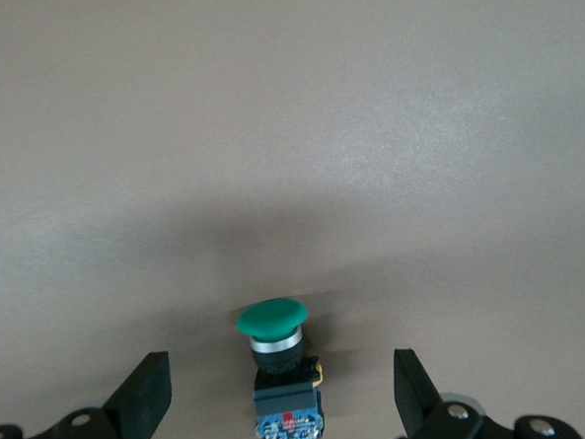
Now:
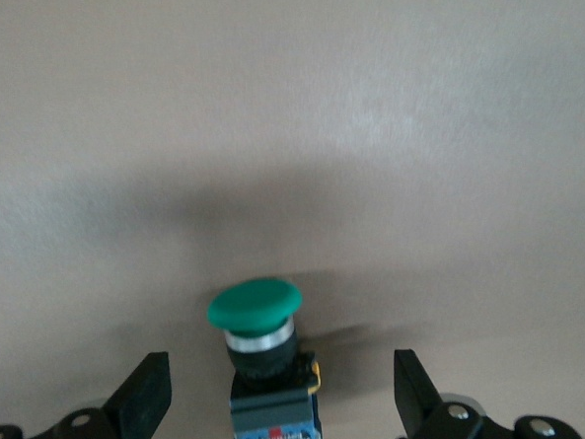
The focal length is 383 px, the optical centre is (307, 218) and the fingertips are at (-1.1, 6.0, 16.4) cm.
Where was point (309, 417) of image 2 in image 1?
[314, 405]
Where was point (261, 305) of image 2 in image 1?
[276, 318]
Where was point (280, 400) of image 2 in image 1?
[292, 391]
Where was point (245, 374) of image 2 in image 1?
[265, 370]
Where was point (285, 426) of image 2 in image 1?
[295, 412]
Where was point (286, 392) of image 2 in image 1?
[296, 385]
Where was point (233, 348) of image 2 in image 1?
[255, 350]
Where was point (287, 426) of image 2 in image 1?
[297, 412]
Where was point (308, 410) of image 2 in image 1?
[313, 399]
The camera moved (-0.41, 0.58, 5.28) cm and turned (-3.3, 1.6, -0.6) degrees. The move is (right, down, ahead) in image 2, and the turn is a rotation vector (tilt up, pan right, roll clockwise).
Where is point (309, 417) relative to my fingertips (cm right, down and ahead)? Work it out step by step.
In image 1: (314, 405)
Lens distortion: small
Corrected for the turn = (314, 405) rotated by (3.3, -1.6, 0.6) degrees = (301, 378)
Disparity in y = 378 - 417 = -39 px
Pixels from centre = 378 - 218 = 160 px
Depth = (focal length * move down - pixels from centre * move ahead) / disparity = (383 * 0.58 - 160 * 5.28) / (-39) = (222.14 - 844.8) / (-39) = -622.66 / (-39) = 16.0 cm
Right of the camera = (x - centre x) * depth / focal length = (309 - 307) * 16.0 / 383 = 0.1 cm
Down from the camera = (y - centre y) * depth / focal length = (417 - 218) * 16.0 / 383 = 8.3 cm
Offset = (right, down, depth) - fingertips = (0.1, 8.3, 16.0) - (-1.1, 6.0, 16.4) = (1.2, 2.3, -0.4) cm
Is that point where the fingertips would close? no
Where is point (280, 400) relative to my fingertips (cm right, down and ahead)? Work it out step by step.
In image 1: (292, 391)
Lens distortion: small
Corrected for the turn = (292, 391) rotated by (3.3, -1.6, 0.6) degrees = (280, 365)
Disparity in y = 365 - 400 = -35 px
Pixels from centre = 365 - 218 = 147 px
Depth = (focal length * move down - pixels from centre * move ahead) / disparity = (383 * 0.58 - 147 * 5.28) / (-35) = (222.14 - 776.16) / (-35) = -554.02 / (-35) = 15.8 cm
Right of the camera = (x - centre x) * depth / focal length = (280 - 307) * 15.8 / 383 = -1.1 cm
Down from the camera = (y - centre y) * depth / focal length = (400 - 218) * 15.8 / 383 = 7.5 cm
Offset = (right, down, depth) - fingertips = (-1.1, 7.5, 15.8) - (-1.1, 6.0, 16.4) = (0.0, 1.5, -0.6) cm
Is that point where the fingertips would close? maybe
